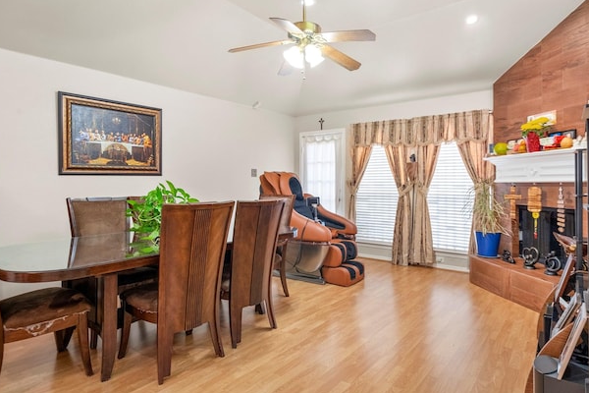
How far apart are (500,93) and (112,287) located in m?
4.90

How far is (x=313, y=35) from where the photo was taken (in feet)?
9.03

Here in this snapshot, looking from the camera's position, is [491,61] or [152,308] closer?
[152,308]

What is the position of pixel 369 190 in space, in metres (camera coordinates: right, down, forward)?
(1.28, -0.11, 5.86)

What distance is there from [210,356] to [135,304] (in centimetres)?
67

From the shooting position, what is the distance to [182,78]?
15.1 ft

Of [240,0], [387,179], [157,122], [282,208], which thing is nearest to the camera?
[282,208]

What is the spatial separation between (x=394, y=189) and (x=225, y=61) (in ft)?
10.5

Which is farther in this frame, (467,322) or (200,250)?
(467,322)

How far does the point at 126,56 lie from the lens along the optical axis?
155 inches

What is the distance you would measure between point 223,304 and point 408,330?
76.0 inches

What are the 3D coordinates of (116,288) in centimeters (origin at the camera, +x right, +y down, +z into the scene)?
(-113, 58, 219)

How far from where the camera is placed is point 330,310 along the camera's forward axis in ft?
11.2

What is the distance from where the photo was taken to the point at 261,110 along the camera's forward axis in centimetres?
610

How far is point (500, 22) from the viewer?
147 inches

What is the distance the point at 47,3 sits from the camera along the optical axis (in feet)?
10.2

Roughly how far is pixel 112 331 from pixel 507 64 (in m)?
5.01

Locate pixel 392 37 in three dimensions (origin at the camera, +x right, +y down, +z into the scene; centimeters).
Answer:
(124, -201, 436)

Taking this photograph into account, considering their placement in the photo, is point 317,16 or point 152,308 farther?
point 317,16

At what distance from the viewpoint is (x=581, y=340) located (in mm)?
1568

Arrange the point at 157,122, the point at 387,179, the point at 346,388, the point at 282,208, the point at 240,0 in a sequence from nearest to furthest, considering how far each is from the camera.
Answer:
1. the point at 346,388
2. the point at 282,208
3. the point at 240,0
4. the point at 157,122
5. the point at 387,179

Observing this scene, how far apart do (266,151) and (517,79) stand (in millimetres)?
3862

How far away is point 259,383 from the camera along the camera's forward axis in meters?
2.17
